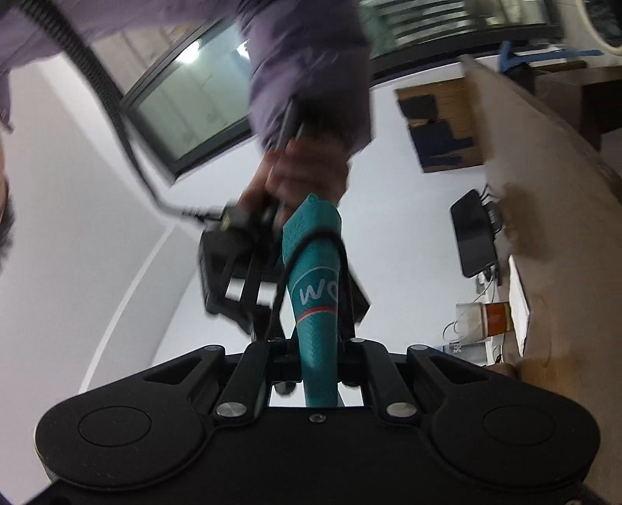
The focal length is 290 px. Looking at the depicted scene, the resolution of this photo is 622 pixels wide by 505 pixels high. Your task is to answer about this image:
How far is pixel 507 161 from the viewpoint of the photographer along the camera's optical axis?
24.6 centimetres

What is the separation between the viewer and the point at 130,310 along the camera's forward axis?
1.390 meters

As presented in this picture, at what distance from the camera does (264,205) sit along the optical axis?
218mm

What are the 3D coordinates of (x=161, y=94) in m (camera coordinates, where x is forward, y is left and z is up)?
(1.251, 0.873, 0.906)

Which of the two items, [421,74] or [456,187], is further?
[456,187]

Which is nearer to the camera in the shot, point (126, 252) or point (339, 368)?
point (339, 368)

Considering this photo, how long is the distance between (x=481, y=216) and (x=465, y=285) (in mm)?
552

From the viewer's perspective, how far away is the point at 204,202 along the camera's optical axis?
1.616 metres

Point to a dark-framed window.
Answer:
(186,104)

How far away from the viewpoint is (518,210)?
0.804ft

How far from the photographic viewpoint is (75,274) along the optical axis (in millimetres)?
1202

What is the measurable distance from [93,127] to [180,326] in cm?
135.0

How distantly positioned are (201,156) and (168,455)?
5.344 feet

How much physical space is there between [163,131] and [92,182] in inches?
22.33

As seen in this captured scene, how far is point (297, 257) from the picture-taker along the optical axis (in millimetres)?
113

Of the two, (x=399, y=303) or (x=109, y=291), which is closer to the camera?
(x=399, y=303)

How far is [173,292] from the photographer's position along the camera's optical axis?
168.8cm

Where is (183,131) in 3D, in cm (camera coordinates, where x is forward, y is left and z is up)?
(141.9, 77.6, 72.1)
